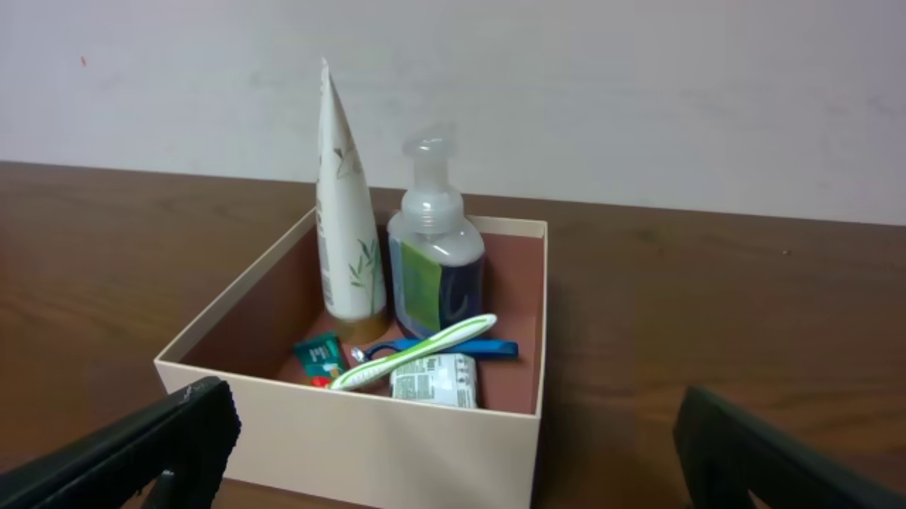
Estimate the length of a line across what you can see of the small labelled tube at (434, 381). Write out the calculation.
Actual span ~ 5.4 cm
Edge pixels: (390, 381), (474, 381)
Apparent span = 474 - 390 = 84 px
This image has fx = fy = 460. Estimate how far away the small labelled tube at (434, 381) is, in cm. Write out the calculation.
Depth = focal length * actual span / apparent span = 460 * 5.4 / 84 = 29.6 cm
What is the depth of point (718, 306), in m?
0.404
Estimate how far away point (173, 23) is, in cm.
59.6
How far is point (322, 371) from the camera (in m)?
0.316
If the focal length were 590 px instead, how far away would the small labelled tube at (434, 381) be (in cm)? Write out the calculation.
Depth = focal length * actual span / apparent span = 590 * 5.4 / 84 = 37.9 cm
